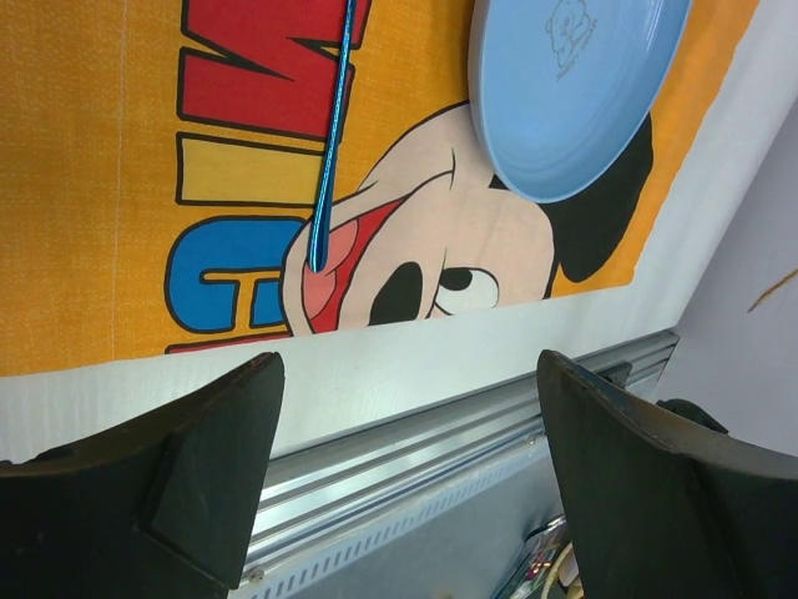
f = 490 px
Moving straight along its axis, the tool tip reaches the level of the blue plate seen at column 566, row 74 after 0.23 m.
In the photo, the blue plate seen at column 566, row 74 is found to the right of the gripper.
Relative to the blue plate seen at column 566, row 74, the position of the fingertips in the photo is lower.
